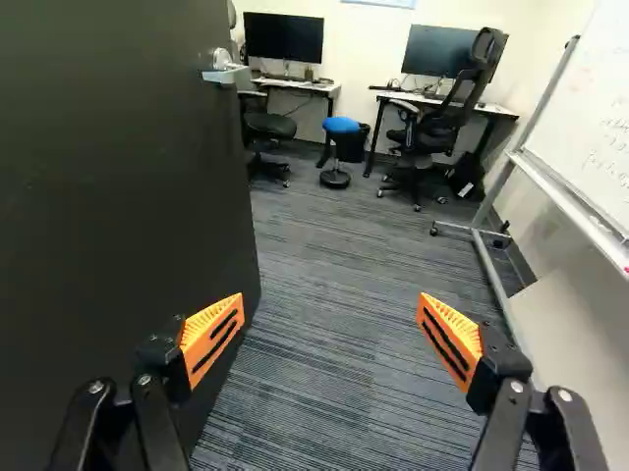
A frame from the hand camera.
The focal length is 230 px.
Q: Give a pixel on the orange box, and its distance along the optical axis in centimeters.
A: No orange box visible
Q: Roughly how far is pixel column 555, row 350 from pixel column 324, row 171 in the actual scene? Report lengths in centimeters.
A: About 212.0 cm
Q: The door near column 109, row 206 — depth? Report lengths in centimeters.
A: About 34.8 cm
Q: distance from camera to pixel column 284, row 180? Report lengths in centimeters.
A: About 226.4 cm
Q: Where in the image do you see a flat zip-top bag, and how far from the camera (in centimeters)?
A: Not in this picture
